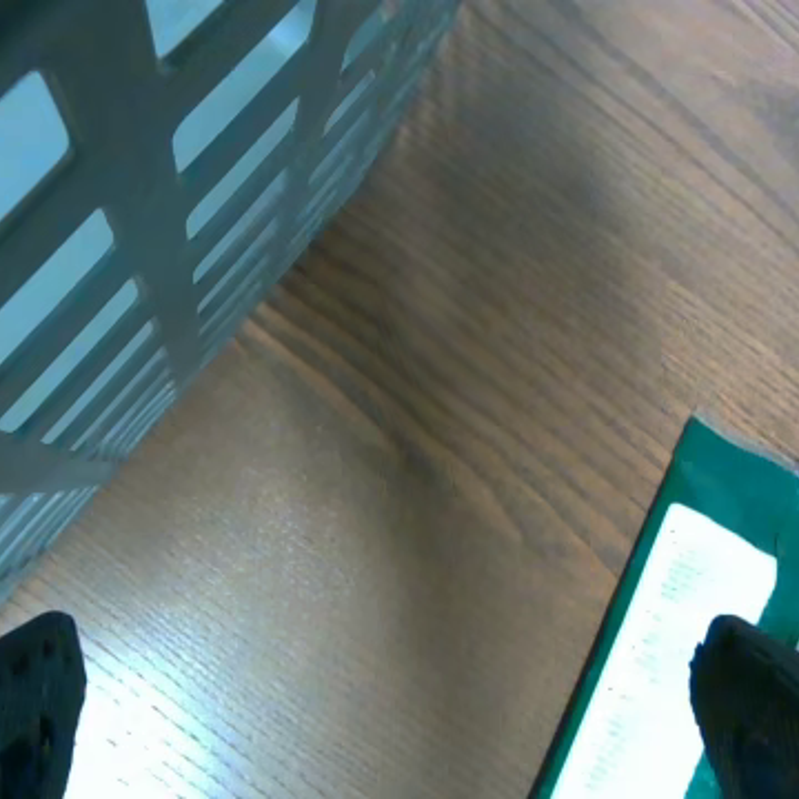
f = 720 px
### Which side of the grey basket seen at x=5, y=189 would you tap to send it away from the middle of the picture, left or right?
Right.

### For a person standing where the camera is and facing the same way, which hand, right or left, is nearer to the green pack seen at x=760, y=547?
Right.

